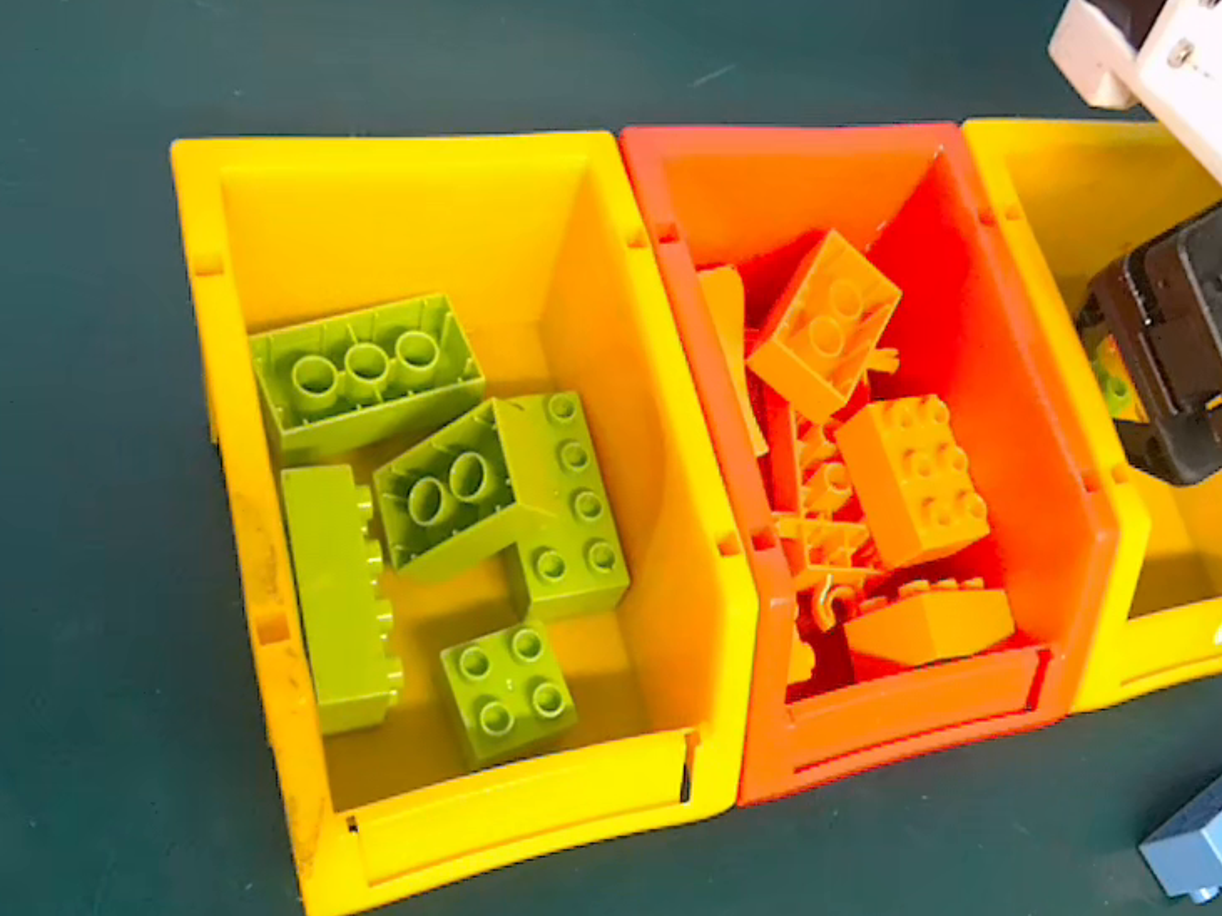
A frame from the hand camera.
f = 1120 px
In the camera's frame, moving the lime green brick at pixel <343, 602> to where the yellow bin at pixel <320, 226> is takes 1.0 centimeters to the left, 9.4 centimeters up and 1.1 centimeters forward.
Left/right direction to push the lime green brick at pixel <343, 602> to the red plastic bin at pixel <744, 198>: right.
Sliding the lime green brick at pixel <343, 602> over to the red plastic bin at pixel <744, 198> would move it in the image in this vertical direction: up.
